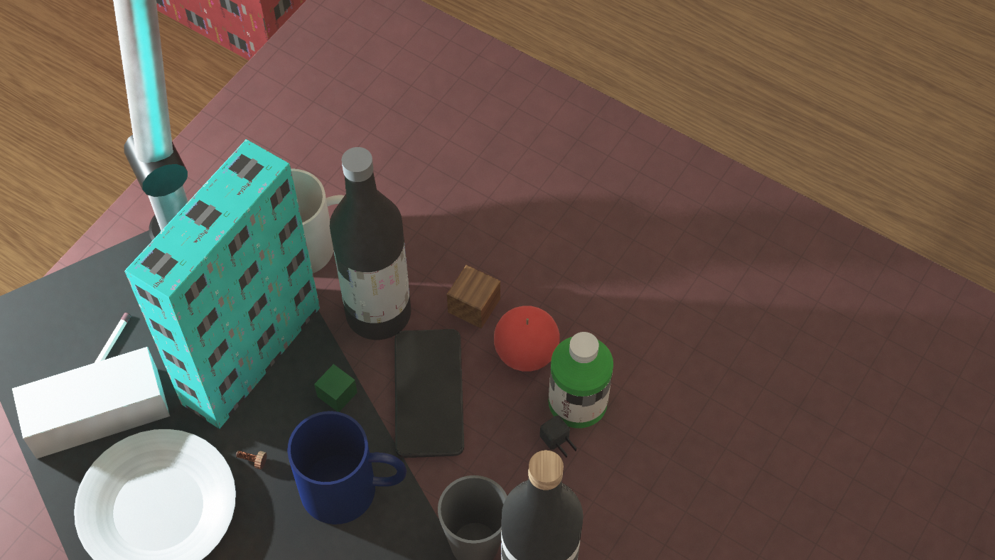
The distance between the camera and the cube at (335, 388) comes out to one hundred fifty-nine centimetres.
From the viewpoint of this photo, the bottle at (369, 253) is one hundred fifty centimetres away.
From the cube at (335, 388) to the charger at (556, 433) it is twenty-five centimetres.
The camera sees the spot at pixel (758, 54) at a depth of two hundred ninety-five centimetres.
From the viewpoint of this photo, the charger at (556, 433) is one hundred fifty-seven centimetres away.
